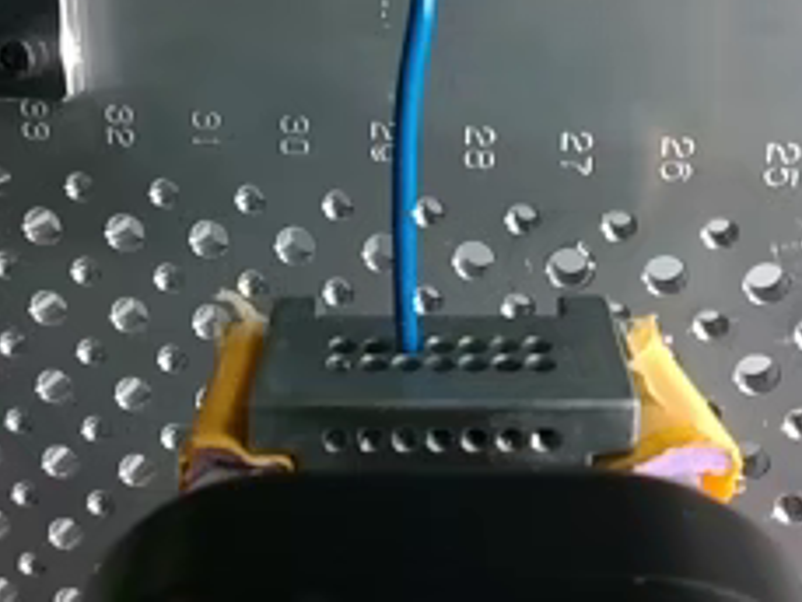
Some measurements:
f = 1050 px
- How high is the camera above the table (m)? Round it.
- About 0.21m
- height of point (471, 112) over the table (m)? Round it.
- About 0.00m
